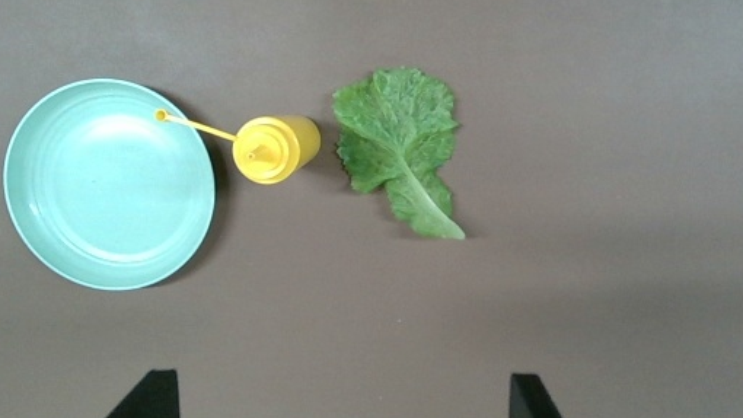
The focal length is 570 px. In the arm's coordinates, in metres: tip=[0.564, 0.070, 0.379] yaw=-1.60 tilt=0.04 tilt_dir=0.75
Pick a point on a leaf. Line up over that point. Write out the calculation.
Leaf: pixel (394, 117)
Going straight down, the gripper lands at: (383, 208)
Error right in the image ≈ 0.011 m
Error up in the image ≈ 0.087 m
Image right, in the arm's axes = (cos(yaw), sin(yaw)) = (cos(-1.60), sin(-1.60)) = (-0.029, -1.000)
Image up, in the arm's axes = (-sin(yaw), cos(yaw)) = (1.000, -0.029)
Move = error right × image right + error up × image up = 0.011 × (-0.029, -1.000) + 0.087 × (1.000, -0.029) = (0.087, -0.014) m
New position = tip + move = (0.564, 0.070) + (0.087, -0.014) = (0.651, 0.056) m
Distance to move = √(0.087² + (-0.014)²) = 0.088 m
Already lined up (within 0.02 m)? 0.088 ≥ 0.02, so no
